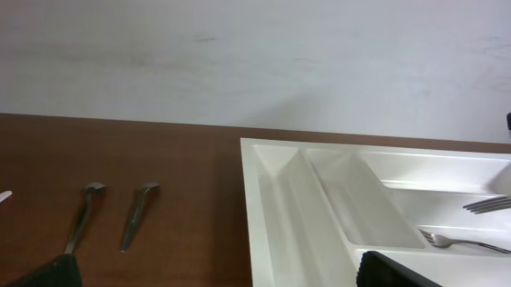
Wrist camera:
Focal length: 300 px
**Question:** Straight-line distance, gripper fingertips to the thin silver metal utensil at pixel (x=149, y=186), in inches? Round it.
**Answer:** 13 inches from the fingertips.

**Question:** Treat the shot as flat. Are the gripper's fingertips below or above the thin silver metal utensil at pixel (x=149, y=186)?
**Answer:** The gripper's fingertips appear below the thin silver metal utensil at pixel (x=149, y=186) in the shot.

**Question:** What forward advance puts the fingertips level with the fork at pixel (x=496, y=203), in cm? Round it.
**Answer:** Around 22 centimeters to go.

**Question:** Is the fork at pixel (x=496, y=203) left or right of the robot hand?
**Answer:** Right!

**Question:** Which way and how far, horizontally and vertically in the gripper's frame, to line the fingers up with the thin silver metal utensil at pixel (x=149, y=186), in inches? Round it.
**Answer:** Shift 4 inches left and 6 inches down.

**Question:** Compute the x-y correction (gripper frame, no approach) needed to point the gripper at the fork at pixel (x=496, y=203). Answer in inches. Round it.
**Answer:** Go 13 inches right and 5 inches down.

